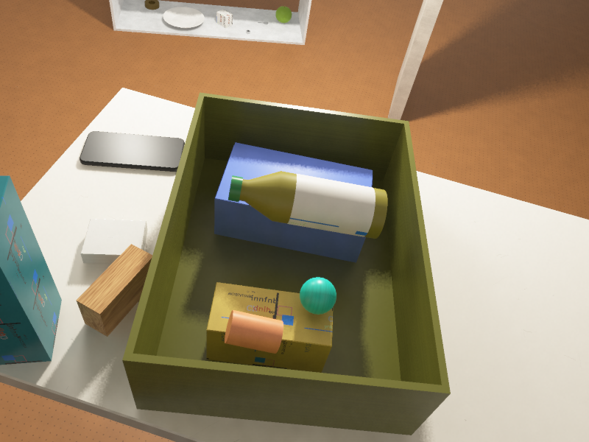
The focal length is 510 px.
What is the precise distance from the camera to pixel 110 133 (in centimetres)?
79.4

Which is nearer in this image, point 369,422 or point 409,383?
point 409,383

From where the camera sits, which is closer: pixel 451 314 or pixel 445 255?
pixel 451 314

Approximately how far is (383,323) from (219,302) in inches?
8.63

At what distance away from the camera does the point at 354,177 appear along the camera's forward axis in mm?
702

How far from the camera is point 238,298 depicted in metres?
0.557

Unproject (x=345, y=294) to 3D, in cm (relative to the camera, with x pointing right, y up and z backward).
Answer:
(6.7, -9.6, -66.4)

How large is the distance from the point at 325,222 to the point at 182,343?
0.218m

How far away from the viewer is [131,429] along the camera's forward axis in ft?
4.063

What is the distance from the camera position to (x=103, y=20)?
2385 mm

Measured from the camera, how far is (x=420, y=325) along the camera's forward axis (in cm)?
55.1

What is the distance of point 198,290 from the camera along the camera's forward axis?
2.098 feet

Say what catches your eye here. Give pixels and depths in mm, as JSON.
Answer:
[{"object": "block", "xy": [115, 291], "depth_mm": 568}, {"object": "cylinder", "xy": [254, 331], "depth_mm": 496}, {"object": "ball", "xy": [318, 295], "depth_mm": 530}, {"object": "bottle", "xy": [314, 202], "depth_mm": 582}]

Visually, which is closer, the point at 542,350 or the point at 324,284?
the point at 324,284

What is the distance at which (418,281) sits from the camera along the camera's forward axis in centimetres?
57.6

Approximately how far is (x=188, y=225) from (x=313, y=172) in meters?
0.188

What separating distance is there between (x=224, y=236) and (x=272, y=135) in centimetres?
16.9

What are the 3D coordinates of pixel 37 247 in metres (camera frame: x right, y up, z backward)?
(-0.265, -0.027, -0.521)
